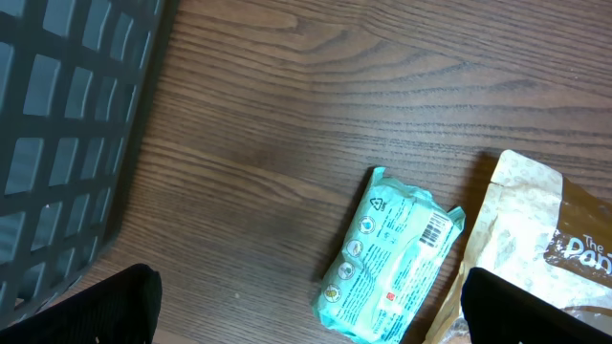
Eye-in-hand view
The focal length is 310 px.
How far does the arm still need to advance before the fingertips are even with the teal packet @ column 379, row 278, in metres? 0.100m
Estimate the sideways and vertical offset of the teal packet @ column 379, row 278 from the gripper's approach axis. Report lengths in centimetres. 5.3cm right and 9.8cm down
